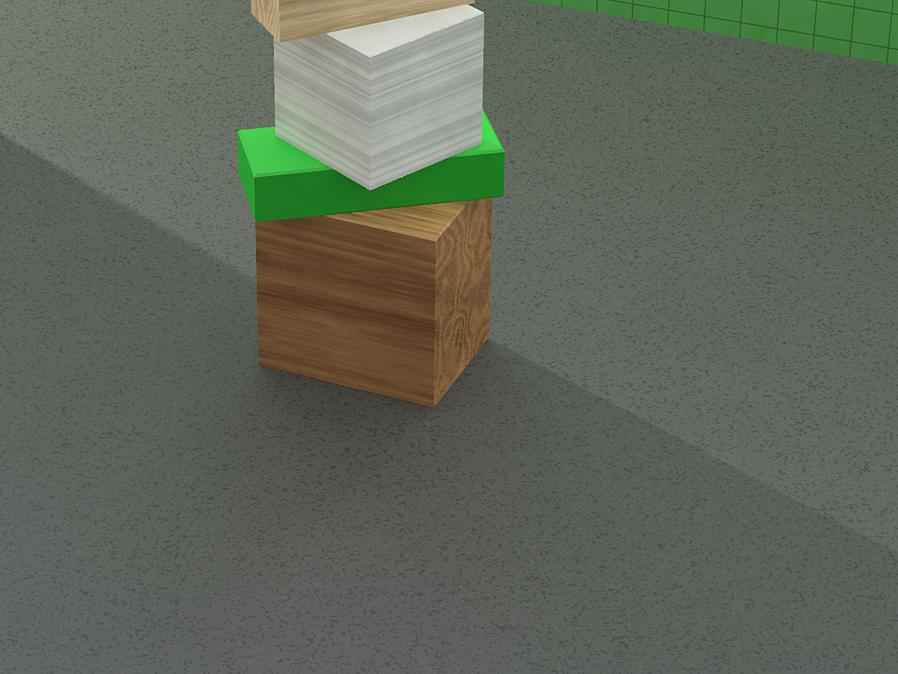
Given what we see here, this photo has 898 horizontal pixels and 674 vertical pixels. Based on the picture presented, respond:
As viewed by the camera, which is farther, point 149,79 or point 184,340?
point 149,79

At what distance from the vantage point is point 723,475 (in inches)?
50.96

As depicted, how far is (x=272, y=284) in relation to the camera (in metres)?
1.335

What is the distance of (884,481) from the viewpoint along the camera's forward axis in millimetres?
1292

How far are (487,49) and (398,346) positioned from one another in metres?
0.336

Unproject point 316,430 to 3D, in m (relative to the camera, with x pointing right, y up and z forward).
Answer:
(-0.056, -0.040, 1.319)

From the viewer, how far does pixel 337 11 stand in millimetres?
1257

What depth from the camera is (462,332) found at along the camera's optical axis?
134.6 cm

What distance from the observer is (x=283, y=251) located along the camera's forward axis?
52.10 inches

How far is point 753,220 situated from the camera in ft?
4.835

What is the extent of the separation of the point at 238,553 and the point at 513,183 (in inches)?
12.75

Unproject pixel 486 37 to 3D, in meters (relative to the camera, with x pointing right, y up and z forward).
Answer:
(0.020, 0.156, 1.631)

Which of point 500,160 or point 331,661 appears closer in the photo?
point 331,661

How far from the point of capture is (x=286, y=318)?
52.80 inches

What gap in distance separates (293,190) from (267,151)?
22mm

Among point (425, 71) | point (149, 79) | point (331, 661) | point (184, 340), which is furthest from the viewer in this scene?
point (149, 79)

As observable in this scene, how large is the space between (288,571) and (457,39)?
22.8 centimetres
